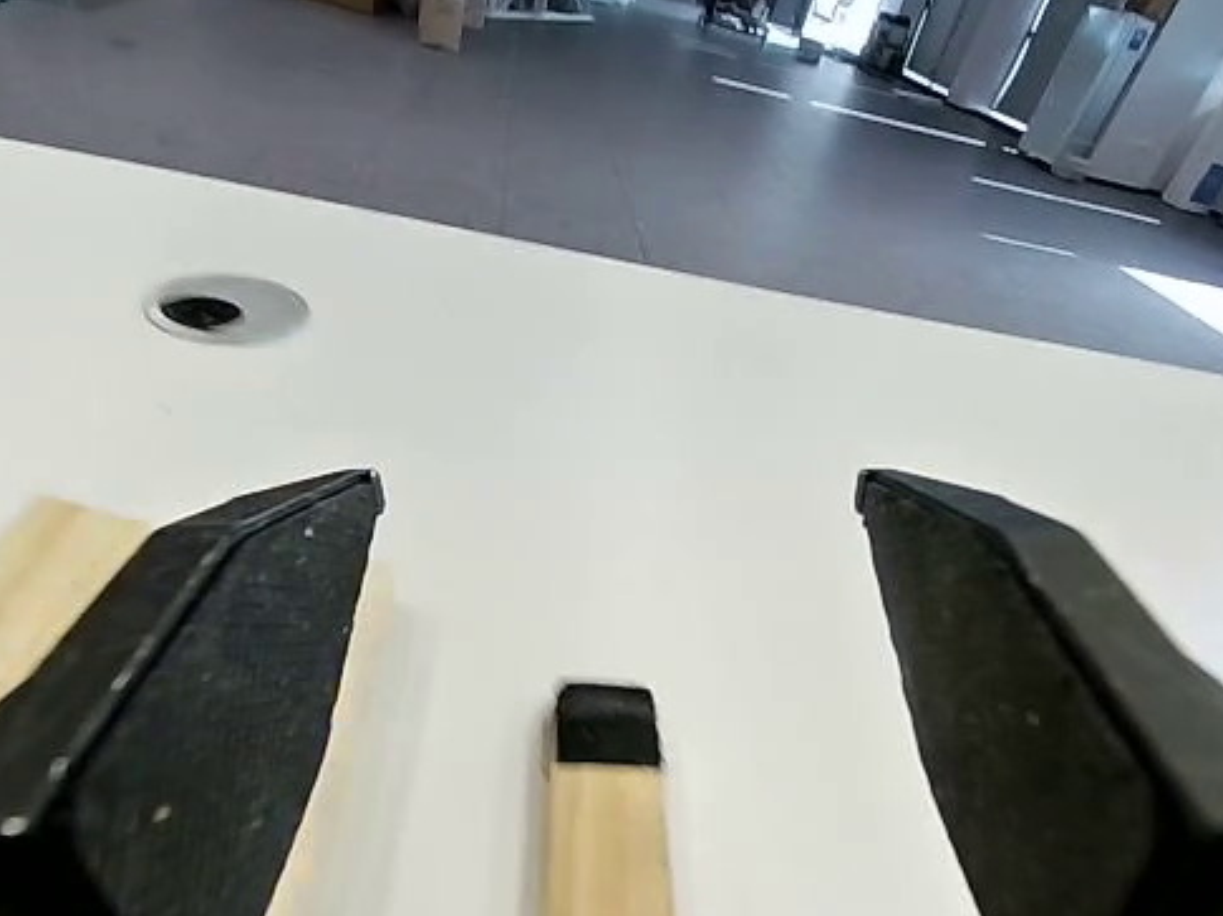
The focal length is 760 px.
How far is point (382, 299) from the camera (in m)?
0.341
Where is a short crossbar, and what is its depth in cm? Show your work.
Location: (606, 881)
Opposite edges: (545, 842), (666, 842)
Span in pixels = 666 - 545 = 121 px
True span ≈ 2.6 cm
Depth = focal length * true span / span in pixels = 760 * 2.6 / 121 = 16.3 cm
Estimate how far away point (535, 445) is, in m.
0.282
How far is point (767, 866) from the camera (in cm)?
17.3
